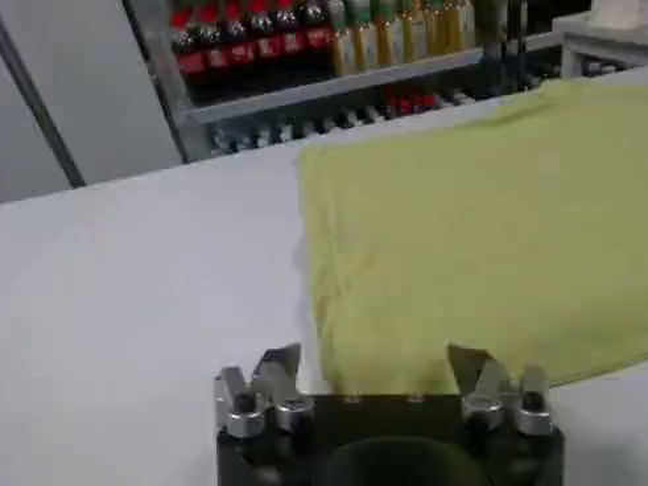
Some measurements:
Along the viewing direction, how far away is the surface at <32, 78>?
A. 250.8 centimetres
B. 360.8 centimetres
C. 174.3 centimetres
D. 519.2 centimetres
C
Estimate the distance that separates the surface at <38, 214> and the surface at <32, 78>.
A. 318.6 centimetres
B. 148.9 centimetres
B
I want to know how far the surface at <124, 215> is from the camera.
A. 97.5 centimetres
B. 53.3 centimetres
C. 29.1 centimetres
B
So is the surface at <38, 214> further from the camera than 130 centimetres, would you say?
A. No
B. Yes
A
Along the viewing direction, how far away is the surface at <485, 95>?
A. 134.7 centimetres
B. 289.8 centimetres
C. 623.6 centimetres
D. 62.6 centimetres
A
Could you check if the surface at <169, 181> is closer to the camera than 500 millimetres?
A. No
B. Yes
A
